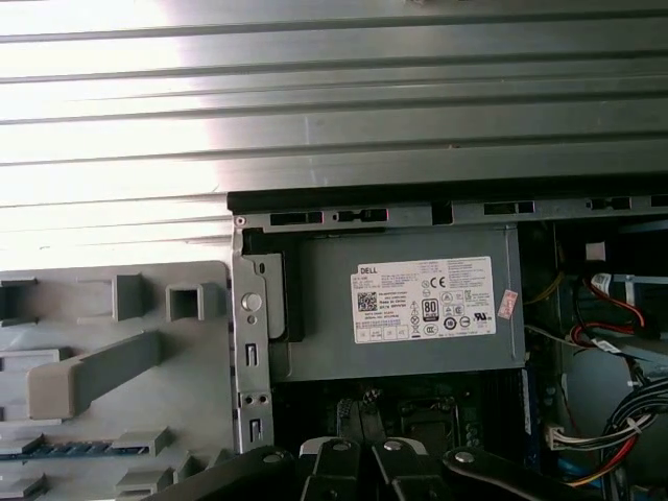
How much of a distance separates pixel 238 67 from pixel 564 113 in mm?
311

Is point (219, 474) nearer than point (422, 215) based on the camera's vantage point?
Yes

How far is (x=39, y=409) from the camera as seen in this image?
0.753 ft

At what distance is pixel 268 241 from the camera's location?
0.213m

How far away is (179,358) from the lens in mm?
370

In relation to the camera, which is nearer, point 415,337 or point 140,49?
point 415,337

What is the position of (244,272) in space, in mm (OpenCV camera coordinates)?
(-44, 8, 209)

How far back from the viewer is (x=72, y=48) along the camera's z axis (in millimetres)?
383

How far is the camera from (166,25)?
0.385 meters

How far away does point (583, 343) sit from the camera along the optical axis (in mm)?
340

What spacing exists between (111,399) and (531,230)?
410mm

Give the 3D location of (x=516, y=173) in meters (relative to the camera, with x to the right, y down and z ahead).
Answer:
(0.172, -0.077, 0.386)

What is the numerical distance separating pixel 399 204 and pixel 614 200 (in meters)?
0.116

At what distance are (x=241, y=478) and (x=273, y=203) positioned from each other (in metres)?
0.144

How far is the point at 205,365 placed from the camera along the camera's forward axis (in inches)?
14.60

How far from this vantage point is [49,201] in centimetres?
37.9
